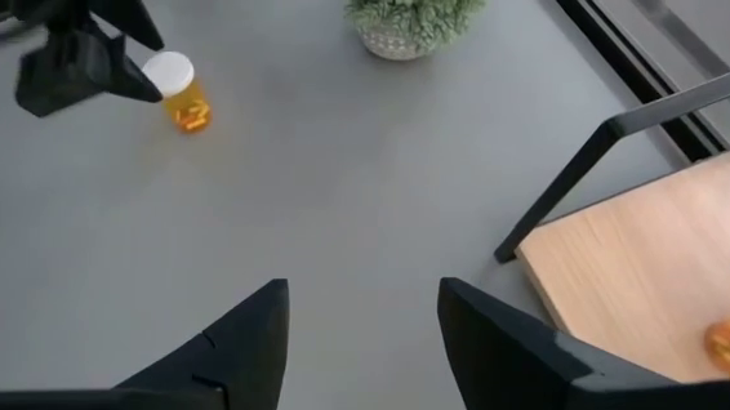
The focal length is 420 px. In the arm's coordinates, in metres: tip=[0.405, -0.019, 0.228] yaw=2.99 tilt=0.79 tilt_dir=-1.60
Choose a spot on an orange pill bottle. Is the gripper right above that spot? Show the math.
Orange pill bottle: at (169, 68)
Going straight down, the gripper lands at: (382, 378)
Error right in the picture ≈ -0.171 m
Error up in the picture ≈ 0.249 m
Picture right, in the arm's axes = (cos(yaw), sin(yaw)) = (cos(2.99), sin(2.99)) = (-0.989, 0.151)
Picture up, in the arm's axes = (-sin(yaw), cos(yaw)) = (-0.151, -0.989)
Move = error right × picture right + error up × picture up = -0.171 × (-0.989, 0.151) + 0.249 × (-0.151, -0.989) = (0.132, -0.272) m
Target = tip + move = (0.405, -0.019) + (0.132, -0.272) = (0.537, -0.291) m
Length of the move = √(0.132² + (-0.272)²) = 0.302 m
Lined up (within 0.02 m)? 0.302 ≥ 0.02, so no
